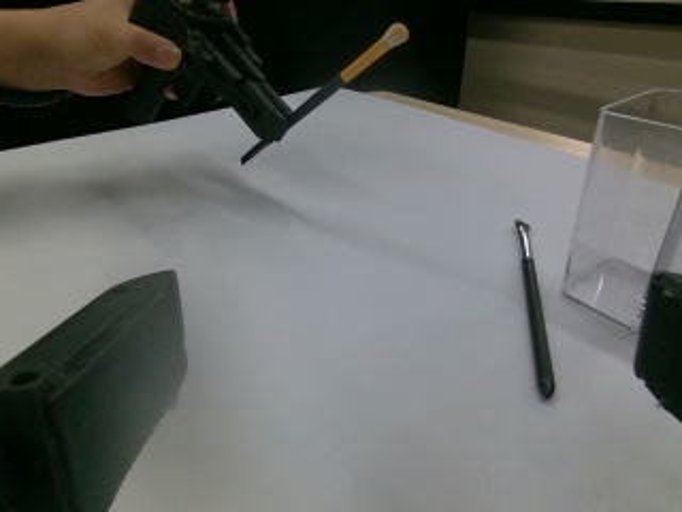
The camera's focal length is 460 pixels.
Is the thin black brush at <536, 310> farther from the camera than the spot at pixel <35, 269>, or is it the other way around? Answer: The spot at pixel <35, 269>
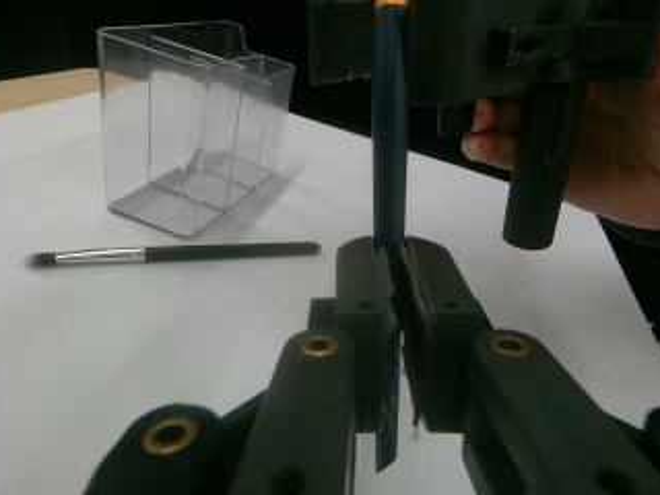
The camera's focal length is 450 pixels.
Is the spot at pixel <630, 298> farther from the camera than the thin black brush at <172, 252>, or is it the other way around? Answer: The spot at pixel <630, 298>
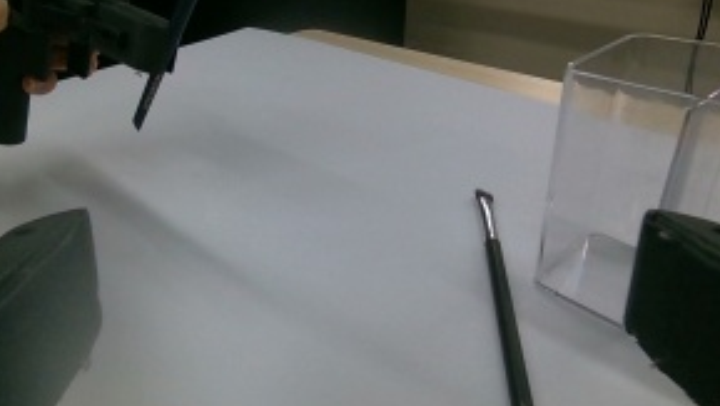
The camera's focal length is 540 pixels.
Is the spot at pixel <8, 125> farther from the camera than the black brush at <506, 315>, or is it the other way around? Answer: The spot at pixel <8, 125>
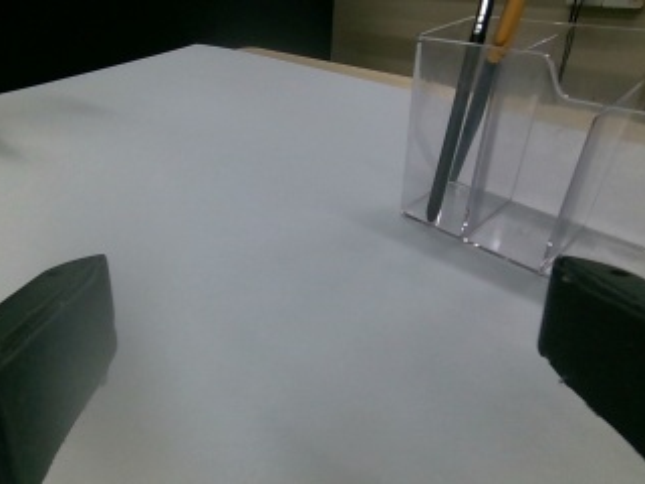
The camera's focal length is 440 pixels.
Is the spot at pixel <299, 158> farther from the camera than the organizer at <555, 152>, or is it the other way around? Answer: The spot at pixel <299, 158>
